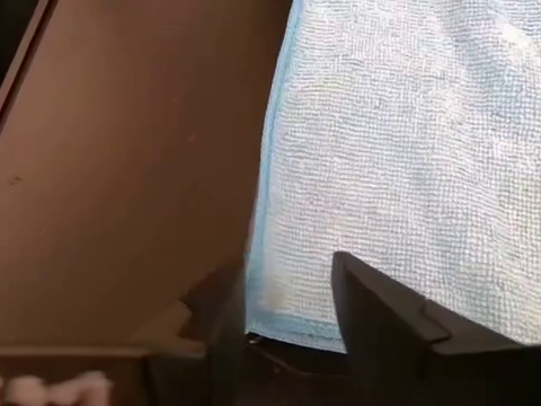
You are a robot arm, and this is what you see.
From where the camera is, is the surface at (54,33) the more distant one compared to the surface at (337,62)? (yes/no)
yes
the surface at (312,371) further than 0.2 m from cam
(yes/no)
no
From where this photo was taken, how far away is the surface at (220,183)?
~0.156 m
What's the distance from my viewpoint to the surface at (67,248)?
~0.157 m
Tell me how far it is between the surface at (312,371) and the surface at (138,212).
~0.096 m
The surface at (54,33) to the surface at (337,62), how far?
~0.150 m
